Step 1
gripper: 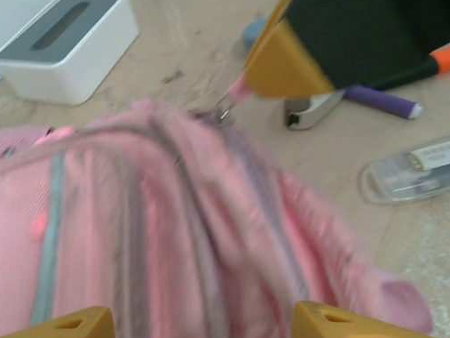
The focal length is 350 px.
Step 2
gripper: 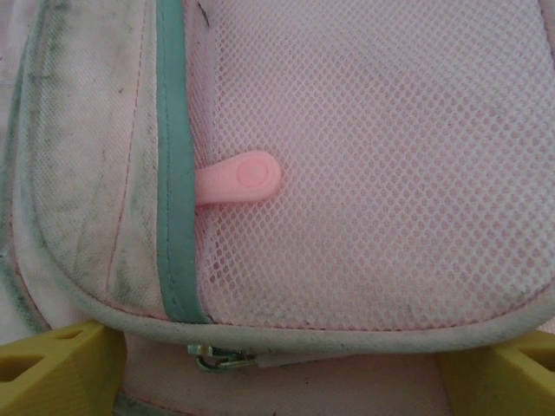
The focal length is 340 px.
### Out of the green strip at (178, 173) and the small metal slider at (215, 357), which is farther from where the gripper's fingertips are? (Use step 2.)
green strip

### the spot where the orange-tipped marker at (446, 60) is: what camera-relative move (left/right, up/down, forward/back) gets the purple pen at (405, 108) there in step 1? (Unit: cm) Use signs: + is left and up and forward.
(-5.6, +5.6, +2.2)

